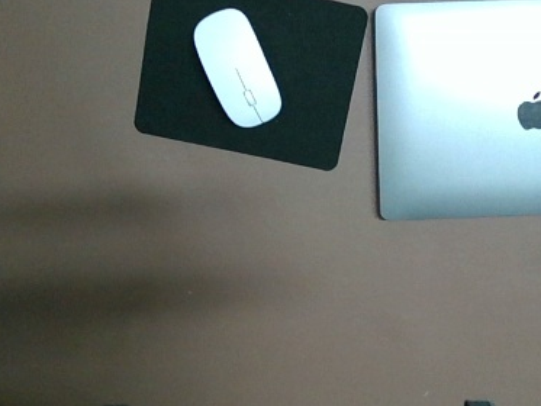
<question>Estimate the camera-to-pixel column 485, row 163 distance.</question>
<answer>Close to 54 cm.</answer>
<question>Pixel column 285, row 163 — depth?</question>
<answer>It's roughly 57 cm from the lens.</answer>
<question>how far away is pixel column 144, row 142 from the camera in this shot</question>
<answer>Looks like 58 cm.</answer>
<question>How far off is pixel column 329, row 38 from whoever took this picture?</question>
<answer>Somewhere near 54 cm.</answer>
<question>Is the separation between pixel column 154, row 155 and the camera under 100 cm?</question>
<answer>Yes</answer>
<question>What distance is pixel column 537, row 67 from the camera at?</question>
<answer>I'd say 52 cm.</answer>
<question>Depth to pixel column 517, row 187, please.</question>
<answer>The camera is 54 cm from pixel column 517, row 187.</answer>
